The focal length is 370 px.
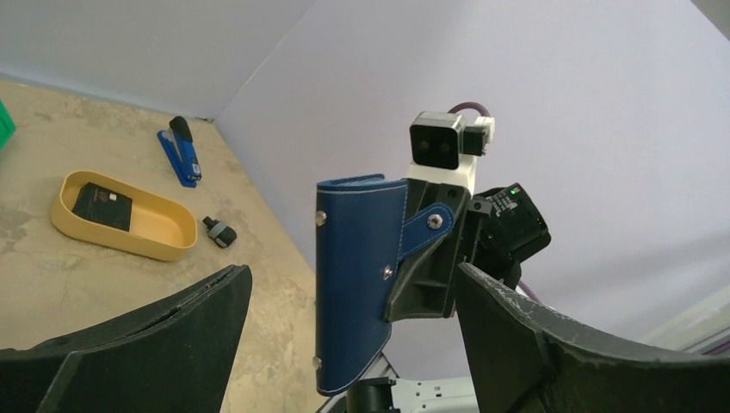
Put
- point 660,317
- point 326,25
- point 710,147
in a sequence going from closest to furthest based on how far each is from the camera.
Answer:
point 710,147 → point 660,317 → point 326,25

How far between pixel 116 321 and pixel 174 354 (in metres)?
0.015

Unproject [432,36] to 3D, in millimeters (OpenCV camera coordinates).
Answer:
(132, -370, 784)

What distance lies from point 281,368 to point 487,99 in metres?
0.644

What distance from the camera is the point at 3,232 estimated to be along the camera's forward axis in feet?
1.428

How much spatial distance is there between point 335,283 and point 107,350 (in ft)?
0.369

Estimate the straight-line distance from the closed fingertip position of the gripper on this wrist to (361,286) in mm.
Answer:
36

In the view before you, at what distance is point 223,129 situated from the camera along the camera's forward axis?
39.24 inches

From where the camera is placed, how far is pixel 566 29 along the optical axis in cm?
69.9

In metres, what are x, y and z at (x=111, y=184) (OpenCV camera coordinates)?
(-0.391, -0.039, 0.552)

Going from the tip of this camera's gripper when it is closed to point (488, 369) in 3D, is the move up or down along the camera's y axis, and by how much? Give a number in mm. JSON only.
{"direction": "down", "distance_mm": 21}

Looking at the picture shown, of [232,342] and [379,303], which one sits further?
[379,303]

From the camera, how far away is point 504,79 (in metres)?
0.743

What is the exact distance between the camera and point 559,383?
0.068 metres

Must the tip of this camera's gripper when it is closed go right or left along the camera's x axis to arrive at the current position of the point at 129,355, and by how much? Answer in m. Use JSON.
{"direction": "left", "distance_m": 0.040}

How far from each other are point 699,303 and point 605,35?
0.515 m

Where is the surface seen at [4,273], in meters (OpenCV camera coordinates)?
(-0.410, 0.071, 0.411)

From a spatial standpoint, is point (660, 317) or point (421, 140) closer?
point (421, 140)

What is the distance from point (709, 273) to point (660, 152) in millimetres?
230

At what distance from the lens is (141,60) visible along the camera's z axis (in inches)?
28.76

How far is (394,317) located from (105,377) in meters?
0.173

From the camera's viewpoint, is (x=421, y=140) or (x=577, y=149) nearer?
(x=421, y=140)

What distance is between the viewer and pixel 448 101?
2.558 ft

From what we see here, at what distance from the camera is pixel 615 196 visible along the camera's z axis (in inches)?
27.16

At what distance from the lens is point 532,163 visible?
73.7cm

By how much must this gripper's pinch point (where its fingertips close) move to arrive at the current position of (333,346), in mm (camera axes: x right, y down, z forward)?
(-10, 41, 32)

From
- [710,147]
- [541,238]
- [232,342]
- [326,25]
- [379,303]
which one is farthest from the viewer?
[326,25]
